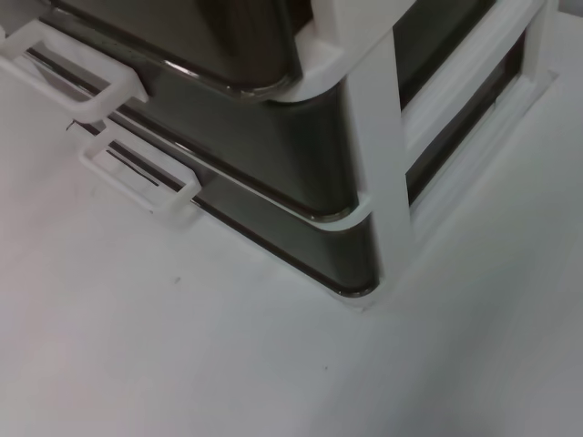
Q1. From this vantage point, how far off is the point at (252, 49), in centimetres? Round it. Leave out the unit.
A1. 18

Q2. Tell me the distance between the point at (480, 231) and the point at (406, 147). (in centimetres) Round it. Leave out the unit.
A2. 12

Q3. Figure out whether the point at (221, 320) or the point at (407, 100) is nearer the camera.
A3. point at (407, 100)

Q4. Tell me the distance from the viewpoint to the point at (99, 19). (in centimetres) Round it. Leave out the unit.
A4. 25

